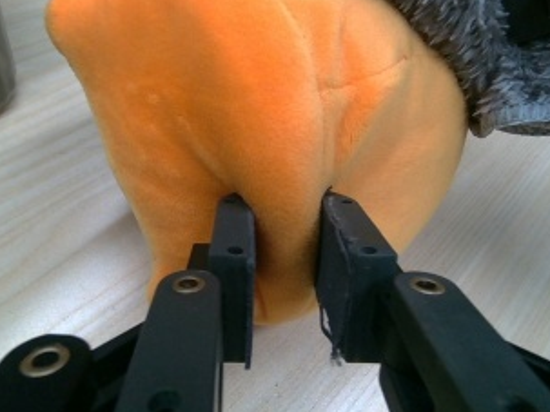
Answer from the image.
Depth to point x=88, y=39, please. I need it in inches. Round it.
~4in
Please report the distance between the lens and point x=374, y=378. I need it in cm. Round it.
~15cm
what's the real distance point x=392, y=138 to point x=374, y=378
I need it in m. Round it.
~0.09m
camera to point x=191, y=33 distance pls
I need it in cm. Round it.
~10cm
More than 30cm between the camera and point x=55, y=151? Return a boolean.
False
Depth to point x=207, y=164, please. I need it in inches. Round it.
~4in
